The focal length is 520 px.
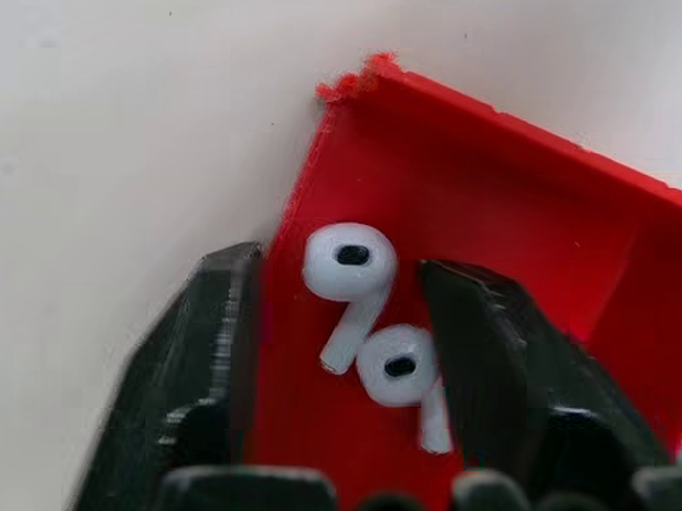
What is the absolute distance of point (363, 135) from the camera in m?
0.106

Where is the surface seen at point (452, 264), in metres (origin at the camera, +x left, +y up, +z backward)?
(-0.020, -0.002, -0.098)

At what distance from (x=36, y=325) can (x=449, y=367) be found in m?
0.083

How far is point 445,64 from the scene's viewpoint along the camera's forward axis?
0.352 ft

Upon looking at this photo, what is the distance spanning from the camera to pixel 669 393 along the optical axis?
0.098 metres

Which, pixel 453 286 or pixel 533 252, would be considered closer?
pixel 453 286

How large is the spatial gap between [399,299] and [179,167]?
0.173 feet

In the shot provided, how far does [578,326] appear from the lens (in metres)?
0.120

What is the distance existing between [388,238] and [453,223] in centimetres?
1.4

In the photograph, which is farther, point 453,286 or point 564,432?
point 453,286

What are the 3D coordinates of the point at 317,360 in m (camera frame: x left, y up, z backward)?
(0.005, -0.022, -0.111)

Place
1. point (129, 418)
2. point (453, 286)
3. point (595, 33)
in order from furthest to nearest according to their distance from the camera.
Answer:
point (595, 33)
point (453, 286)
point (129, 418)

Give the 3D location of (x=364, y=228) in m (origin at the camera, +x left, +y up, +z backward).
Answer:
(-0.005, 0.005, -0.104)

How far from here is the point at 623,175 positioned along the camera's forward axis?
8.7 centimetres

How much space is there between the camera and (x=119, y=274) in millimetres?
105

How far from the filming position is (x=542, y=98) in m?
0.111

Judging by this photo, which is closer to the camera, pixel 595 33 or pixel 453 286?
pixel 453 286

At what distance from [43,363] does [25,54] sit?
6.3 centimetres

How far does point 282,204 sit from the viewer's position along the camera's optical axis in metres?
0.105

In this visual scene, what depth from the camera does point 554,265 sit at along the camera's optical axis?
11.6cm

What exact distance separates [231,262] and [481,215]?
0.181ft

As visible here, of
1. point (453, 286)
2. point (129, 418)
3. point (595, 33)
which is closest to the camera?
point (129, 418)

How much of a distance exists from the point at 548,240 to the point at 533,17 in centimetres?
4.7
